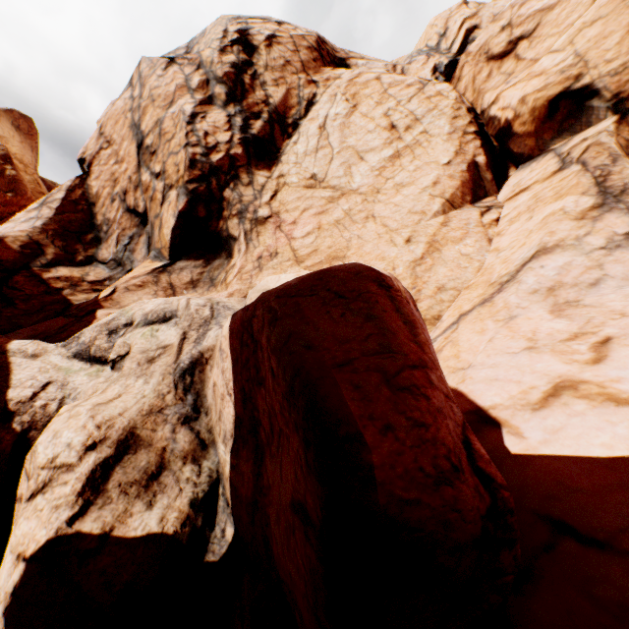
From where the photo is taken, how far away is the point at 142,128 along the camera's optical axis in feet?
59.6

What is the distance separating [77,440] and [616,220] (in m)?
11.7

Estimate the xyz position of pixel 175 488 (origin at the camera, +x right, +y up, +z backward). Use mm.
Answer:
(-1947, -2442, -4402)

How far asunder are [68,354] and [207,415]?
594cm

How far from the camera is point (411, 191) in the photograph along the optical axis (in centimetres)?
1265

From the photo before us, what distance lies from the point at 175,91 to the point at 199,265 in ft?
33.9

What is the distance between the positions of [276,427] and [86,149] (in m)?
26.8

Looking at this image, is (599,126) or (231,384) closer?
(231,384)

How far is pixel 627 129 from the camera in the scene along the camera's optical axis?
367 inches

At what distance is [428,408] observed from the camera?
2221mm

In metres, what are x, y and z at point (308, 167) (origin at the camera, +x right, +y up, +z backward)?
(-0.32, 7.34, -15.70)

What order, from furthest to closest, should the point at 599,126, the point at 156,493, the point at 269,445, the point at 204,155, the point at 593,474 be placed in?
the point at 204,155
the point at 599,126
the point at 156,493
the point at 593,474
the point at 269,445

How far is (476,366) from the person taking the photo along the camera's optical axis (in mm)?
6059

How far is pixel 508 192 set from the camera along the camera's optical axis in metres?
11.9

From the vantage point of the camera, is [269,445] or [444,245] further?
[444,245]

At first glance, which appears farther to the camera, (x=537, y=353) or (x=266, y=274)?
(x=266, y=274)

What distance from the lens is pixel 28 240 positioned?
17.1 m

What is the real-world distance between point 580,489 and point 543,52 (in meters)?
17.8

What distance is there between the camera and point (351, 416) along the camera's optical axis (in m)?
2.04

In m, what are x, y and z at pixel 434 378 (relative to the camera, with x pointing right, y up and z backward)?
(0.95, -0.51, -2.49)

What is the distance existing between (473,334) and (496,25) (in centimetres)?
1779

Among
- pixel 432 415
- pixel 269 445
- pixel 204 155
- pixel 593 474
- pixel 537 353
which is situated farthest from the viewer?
pixel 204 155

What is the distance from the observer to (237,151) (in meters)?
15.7
